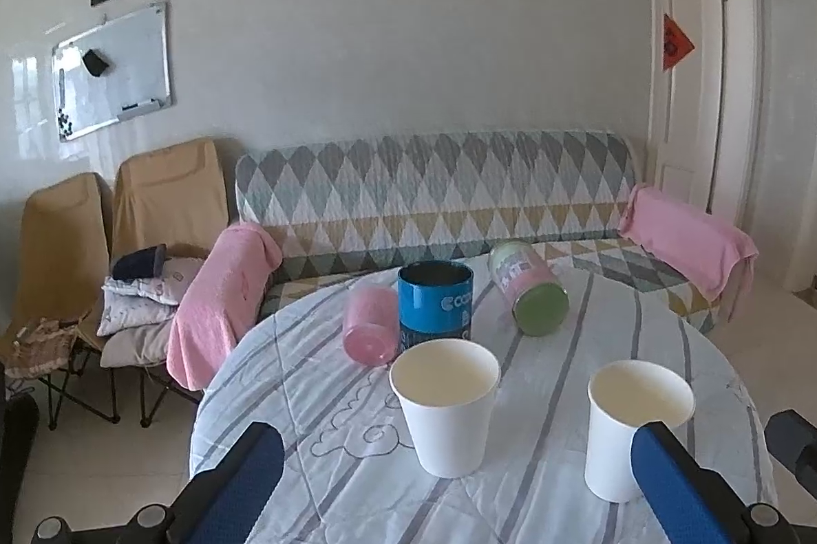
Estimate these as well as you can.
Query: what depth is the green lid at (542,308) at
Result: 44.1 cm
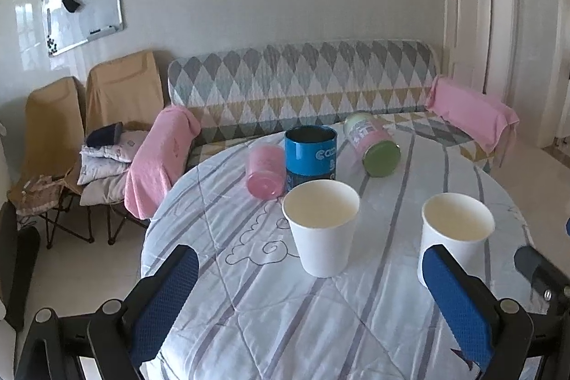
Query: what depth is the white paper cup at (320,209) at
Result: 26.2 cm
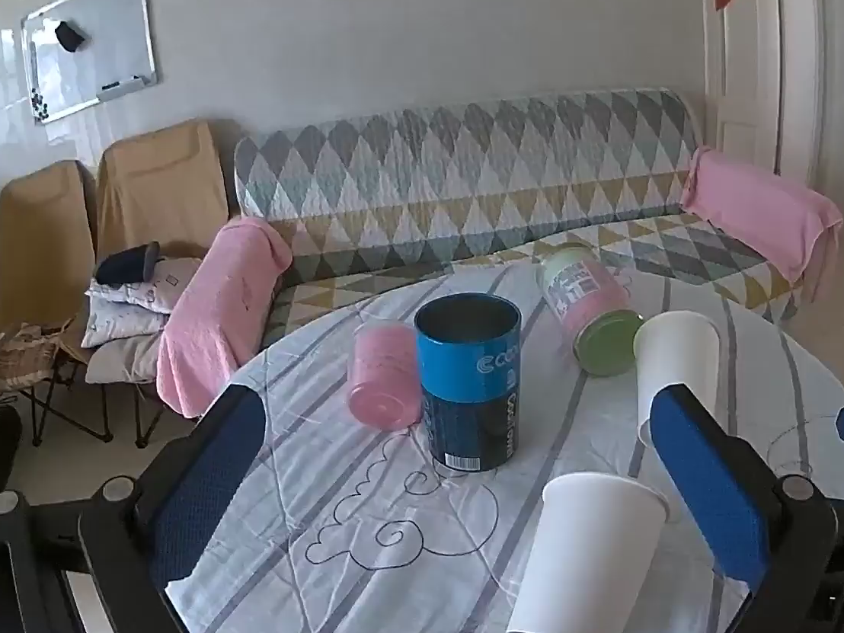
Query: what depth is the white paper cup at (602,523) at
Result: 18.3 cm
